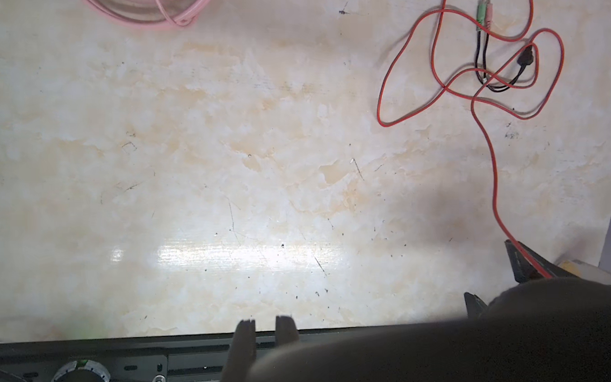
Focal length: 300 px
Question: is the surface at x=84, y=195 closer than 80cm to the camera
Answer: Yes.

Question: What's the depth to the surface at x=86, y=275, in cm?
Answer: Approx. 33.8cm.

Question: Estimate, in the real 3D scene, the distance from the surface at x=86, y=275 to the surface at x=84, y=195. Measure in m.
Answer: Approx. 0.093m.

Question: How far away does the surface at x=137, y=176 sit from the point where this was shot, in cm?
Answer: Approx. 33.5cm.

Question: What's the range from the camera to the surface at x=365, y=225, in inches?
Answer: Approx. 18.2in.

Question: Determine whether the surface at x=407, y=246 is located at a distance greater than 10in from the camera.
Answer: Yes.

